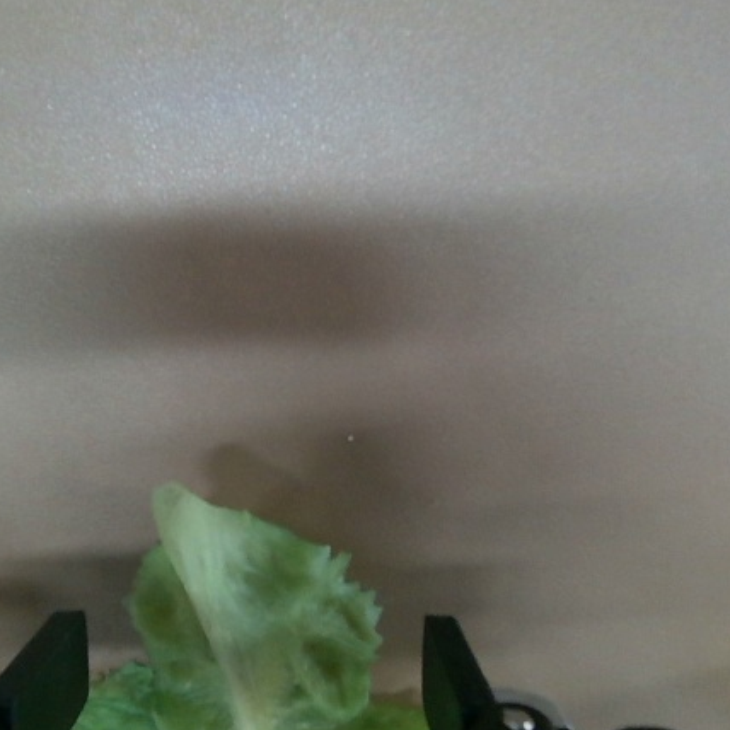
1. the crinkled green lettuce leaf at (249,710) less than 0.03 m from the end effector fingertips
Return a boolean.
true
